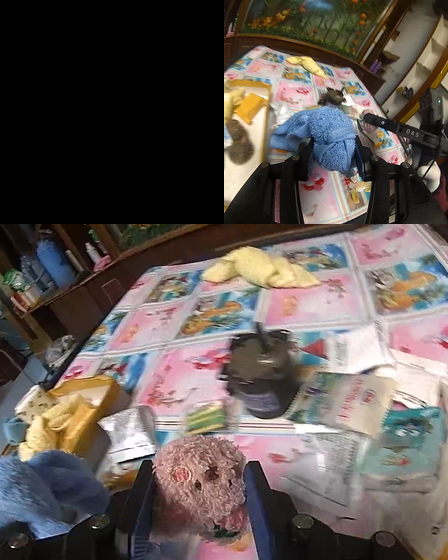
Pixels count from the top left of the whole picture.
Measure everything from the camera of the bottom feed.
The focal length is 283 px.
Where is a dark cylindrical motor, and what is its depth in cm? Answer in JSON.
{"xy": [262, 378], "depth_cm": 22.0}
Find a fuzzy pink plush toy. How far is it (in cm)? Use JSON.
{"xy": [200, 488], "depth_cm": 10.9}
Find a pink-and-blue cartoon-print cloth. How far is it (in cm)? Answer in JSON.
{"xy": [433, 305], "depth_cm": 23.4}
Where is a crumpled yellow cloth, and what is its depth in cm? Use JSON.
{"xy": [264, 268], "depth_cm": 39.9}
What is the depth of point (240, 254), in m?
0.428
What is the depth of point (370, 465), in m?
0.152
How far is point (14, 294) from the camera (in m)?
1.698
